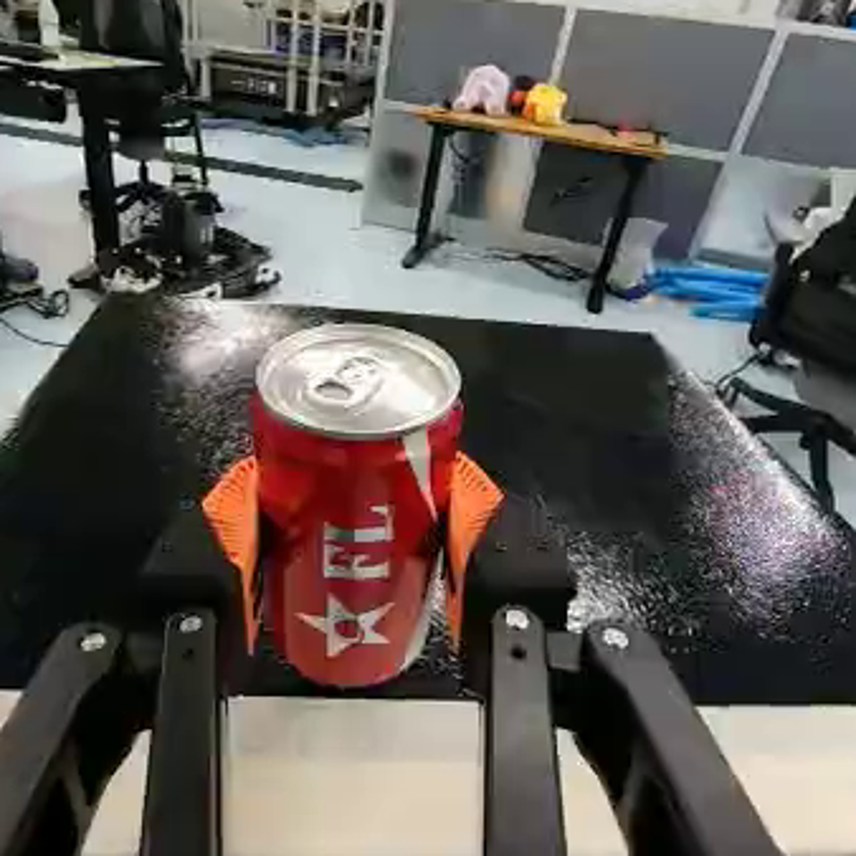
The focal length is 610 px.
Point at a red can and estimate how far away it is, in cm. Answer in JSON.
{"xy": [355, 477], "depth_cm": 15.4}
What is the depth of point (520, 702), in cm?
11.0
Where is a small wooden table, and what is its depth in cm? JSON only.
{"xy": [540, 130], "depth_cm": 239.8}
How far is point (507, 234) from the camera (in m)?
3.187
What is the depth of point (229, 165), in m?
4.290
